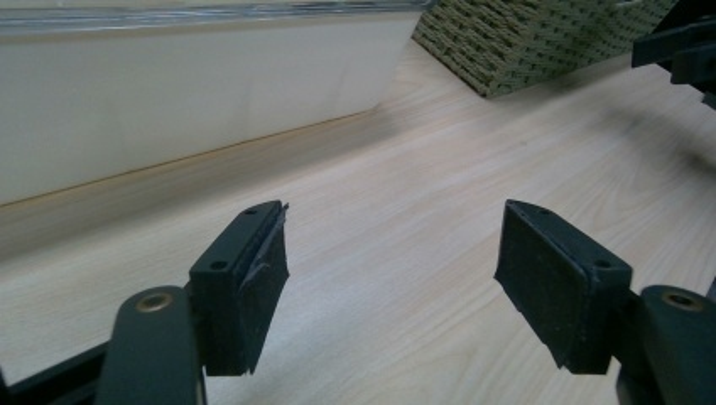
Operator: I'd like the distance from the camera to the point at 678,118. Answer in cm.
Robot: Maybe 40.1 cm.
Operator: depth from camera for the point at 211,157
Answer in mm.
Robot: It's 191 mm away.
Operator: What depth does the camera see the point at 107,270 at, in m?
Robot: Roughly 0.143 m from the viewpoint.
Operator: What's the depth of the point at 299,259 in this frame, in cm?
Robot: I'd say 16.9 cm.
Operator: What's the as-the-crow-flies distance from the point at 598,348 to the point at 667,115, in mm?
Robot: Close to 461 mm.
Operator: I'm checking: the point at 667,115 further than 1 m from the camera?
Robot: no
